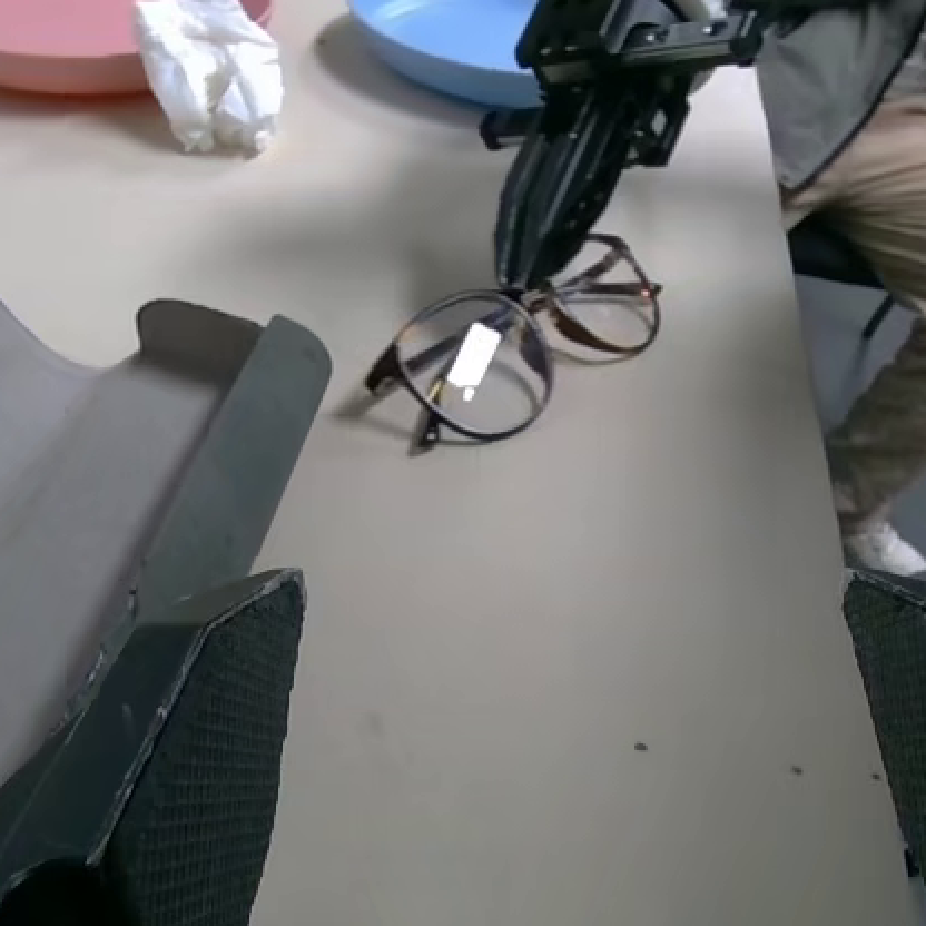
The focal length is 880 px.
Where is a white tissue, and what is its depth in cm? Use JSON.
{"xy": [212, 63], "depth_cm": 37.3}
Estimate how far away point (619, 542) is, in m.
0.25
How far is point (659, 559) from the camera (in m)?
0.25
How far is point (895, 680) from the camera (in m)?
0.09
